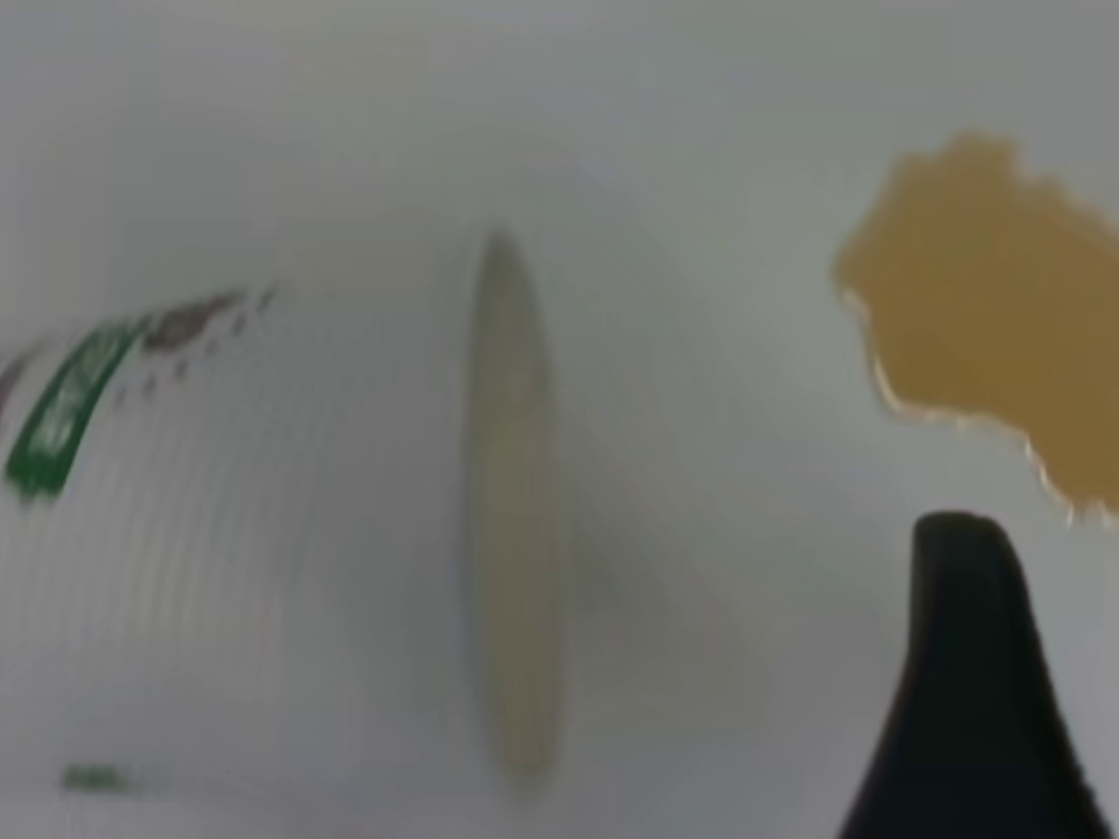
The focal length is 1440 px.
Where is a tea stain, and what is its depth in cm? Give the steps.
Pixel: (1082, 339)
Opposite edges: (969, 422), (1104, 218)
Size in the image = sqrt((1104 - 969)**2 + (422 - 218)**2) = 245 px
Physical size ~ 5.5 cm
Distance from the camera = focal length * physical size / size in the image = 1440 * 5.5 / 245 = 32.3 cm
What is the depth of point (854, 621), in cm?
29.8
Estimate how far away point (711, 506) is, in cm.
30.0
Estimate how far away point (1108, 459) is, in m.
0.308
